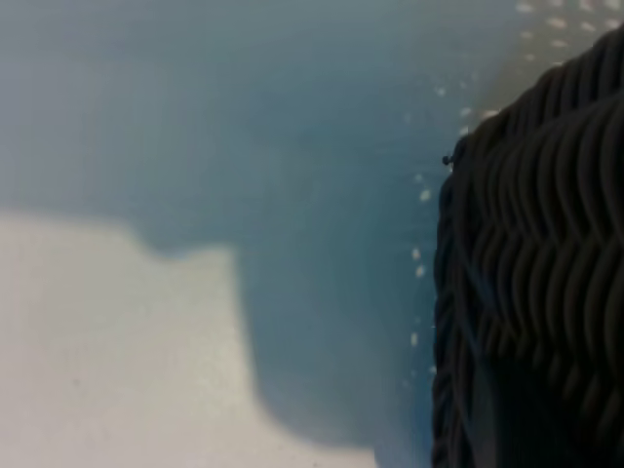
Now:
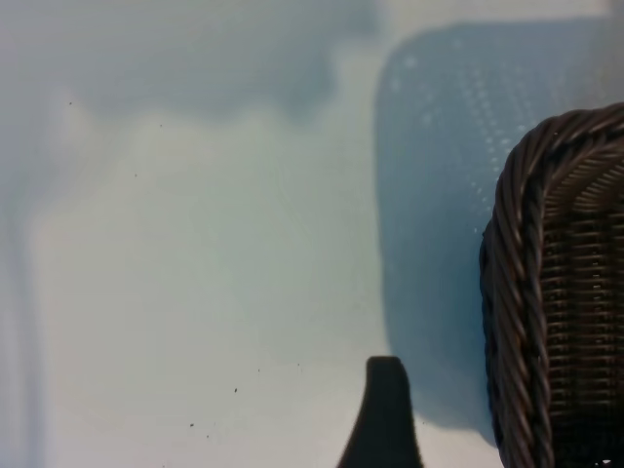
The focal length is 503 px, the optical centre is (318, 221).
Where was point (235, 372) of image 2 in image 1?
out of view
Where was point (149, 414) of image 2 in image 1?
out of view
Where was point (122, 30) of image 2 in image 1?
out of view
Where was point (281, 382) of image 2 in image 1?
out of view
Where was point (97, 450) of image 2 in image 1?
out of view
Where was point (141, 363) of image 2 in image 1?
out of view
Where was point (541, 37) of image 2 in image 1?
out of view
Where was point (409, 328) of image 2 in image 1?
out of view
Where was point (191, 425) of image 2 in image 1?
out of view
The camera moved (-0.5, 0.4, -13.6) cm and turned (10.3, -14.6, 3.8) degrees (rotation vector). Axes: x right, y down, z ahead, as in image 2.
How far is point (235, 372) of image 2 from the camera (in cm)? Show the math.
Same point in image 1: out of view, so can't triangulate
Depth by eye: about 16.4 cm
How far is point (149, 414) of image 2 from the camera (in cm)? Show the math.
Same point in image 1: out of view, so can't triangulate
Depth by eye: about 16.3 cm
